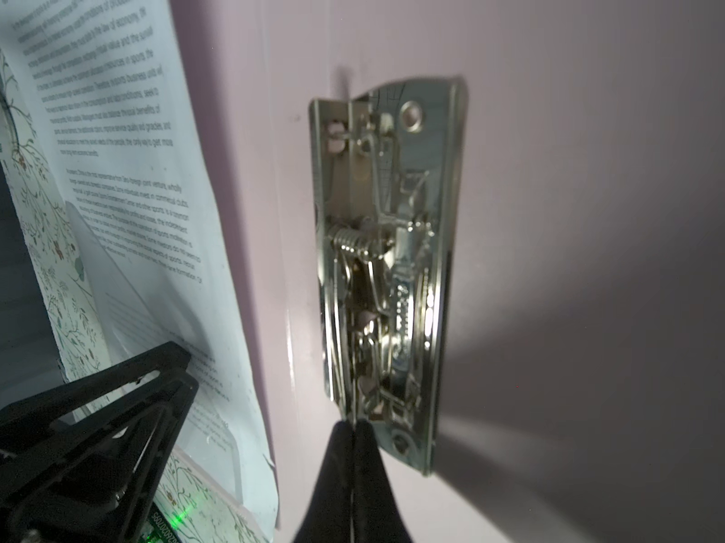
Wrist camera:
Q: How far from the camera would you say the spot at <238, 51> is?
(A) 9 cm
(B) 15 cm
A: (A)
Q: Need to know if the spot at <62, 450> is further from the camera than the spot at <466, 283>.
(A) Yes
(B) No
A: (A)
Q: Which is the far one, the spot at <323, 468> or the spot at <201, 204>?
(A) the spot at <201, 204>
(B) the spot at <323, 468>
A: (A)
